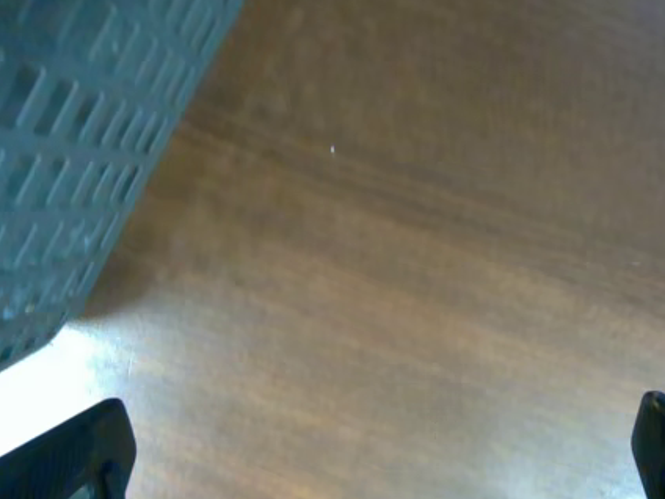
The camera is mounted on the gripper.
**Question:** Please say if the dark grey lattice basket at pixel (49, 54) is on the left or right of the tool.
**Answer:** Left.

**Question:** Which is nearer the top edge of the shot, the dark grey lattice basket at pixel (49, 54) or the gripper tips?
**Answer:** The dark grey lattice basket at pixel (49, 54).

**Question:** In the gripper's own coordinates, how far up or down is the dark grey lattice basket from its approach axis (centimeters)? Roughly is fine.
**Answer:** Up: 5 centimetres.

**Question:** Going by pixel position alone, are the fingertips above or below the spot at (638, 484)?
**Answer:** Above.

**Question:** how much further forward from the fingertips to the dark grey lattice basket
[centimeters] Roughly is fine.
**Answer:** Roughly 14 centimetres.

